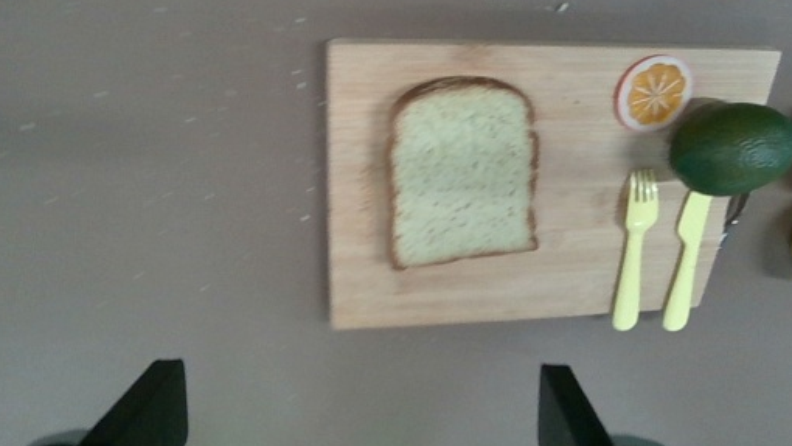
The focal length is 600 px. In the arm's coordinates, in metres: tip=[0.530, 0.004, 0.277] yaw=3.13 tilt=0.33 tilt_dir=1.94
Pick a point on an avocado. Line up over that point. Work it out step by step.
Avocado: pixel (732, 145)
Spot straight below the gripper: (336, 89)
Offset right in the picture ≈ 0.258 m
Offset up in the picture ≈ -0.035 m
Picture right, in the arm's axes = (cos(yaw), sin(yaw)) = (cos(3.13), sin(3.13)) = (-1.000, 0.012)
Picture up, in the arm's axes = (-sin(yaw), cos(yaw)) = (-0.012, -1.000)
Move = offset right × picture right + offset up × picture up = 0.258 × (-1.000, 0.012) + (-0.035) × (-0.012, -1.000) = (-0.258, 0.038) m
New position = tip + move = (0.530, 0.004) + (-0.258, 0.038) = (0.272, 0.042) m
Distance to move = √((-0.258)² + 0.038²) = 0.261 m
Already lined up (within 0.02 m)? 0.261 ≥ 0.02, so no
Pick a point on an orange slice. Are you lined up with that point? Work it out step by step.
Orange slice: pixel (653, 92)
Spot straight below the gripper: (336, 89)
Offset right in the picture ≈ 0.224 m
Offset up in the picture ≈ -0.012 m
Picture right, in the arm's axes = (cos(yaw), sin(yaw)) = (cos(3.13), sin(3.13)) = (-1.000, 0.012)
Picture up, in the arm's axes = (-sin(yaw), cos(yaw)) = (-0.012, -1.000)
Move = offset right × picture right + offset up × picture up = 0.224 × (-1.000, 0.012) + (-0.012) × (-0.012, -1.000) = (-0.224, 0.015) m
New position = tip + move = (0.530, 0.004) + (-0.224, 0.015) = (0.306, 0.019) m
Distance to move = √((-0.224)² + 0.015²) = 0.225 m
Lined up (within 0.02 m)? 0.225 ≥ 0.02, so no
